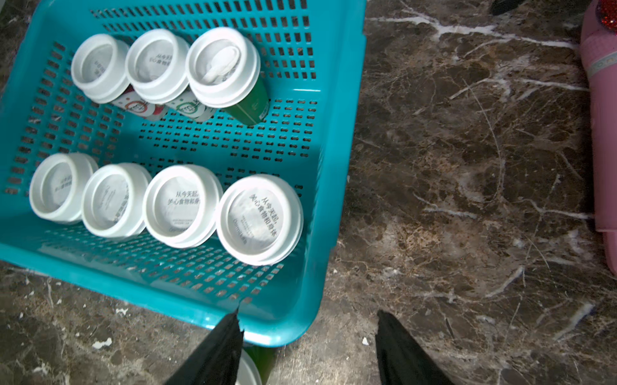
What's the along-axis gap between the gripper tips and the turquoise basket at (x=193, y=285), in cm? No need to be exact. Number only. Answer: 6
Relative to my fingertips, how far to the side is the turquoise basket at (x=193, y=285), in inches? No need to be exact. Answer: left 3
